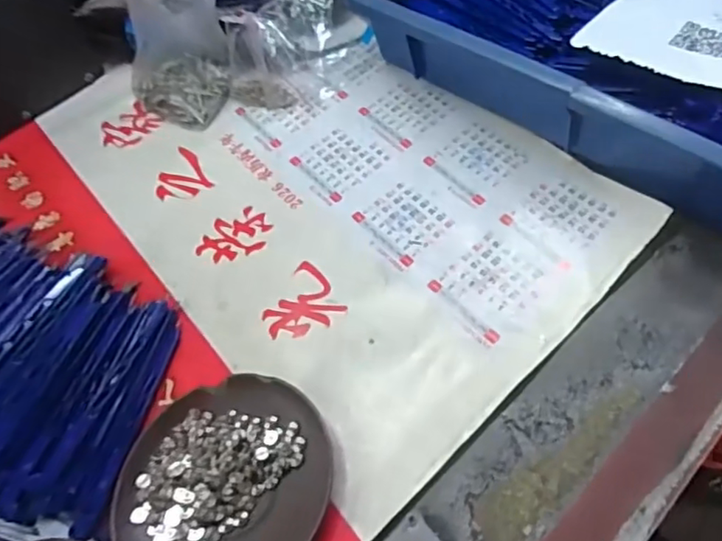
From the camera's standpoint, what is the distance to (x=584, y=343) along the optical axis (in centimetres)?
34.8

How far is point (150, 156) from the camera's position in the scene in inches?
20.19

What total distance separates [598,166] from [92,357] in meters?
0.363

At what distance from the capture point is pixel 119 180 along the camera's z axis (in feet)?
1.658

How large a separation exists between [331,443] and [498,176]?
0.716 ft

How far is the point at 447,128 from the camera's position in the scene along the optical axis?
1.515 ft

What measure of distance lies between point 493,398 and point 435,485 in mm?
57

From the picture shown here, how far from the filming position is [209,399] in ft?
1.250

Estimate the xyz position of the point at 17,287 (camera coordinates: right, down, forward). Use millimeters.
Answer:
(-219, 7, 435)

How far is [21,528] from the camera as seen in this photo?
14.77 inches

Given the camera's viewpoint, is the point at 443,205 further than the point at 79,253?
No

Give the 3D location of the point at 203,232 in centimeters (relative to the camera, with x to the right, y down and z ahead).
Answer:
(-11.1, -3.1, 46.0)

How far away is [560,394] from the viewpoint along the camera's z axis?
339 millimetres

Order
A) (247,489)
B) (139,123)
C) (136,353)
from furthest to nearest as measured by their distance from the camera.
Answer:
(139,123), (136,353), (247,489)

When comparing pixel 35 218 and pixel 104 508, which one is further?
pixel 35 218

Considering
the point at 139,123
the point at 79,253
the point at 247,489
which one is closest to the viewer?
the point at 247,489

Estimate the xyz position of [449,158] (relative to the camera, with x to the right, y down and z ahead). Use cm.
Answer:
(7.1, -8.8, 44.5)

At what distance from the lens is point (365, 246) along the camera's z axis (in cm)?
42.1

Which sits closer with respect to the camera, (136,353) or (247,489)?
(247,489)

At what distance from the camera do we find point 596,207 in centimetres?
39.1

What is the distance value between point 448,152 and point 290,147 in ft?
0.424

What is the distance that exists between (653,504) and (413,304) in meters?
0.180

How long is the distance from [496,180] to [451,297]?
102mm
